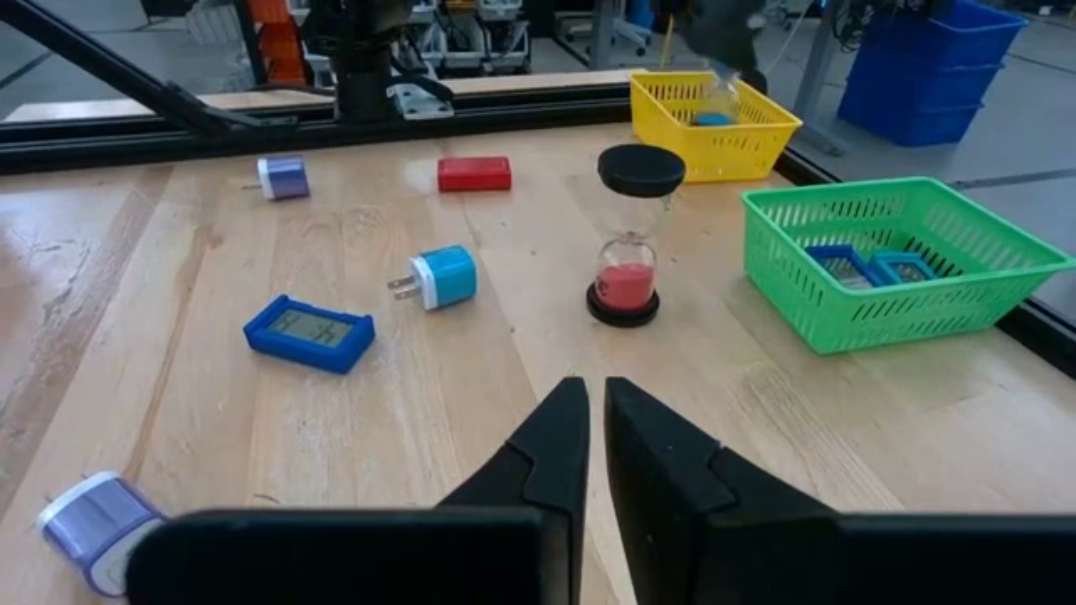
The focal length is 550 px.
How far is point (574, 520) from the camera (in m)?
0.061
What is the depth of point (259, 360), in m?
0.303
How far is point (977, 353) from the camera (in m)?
0.324
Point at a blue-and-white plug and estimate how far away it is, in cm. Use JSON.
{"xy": [439, 276], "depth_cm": 32.6}
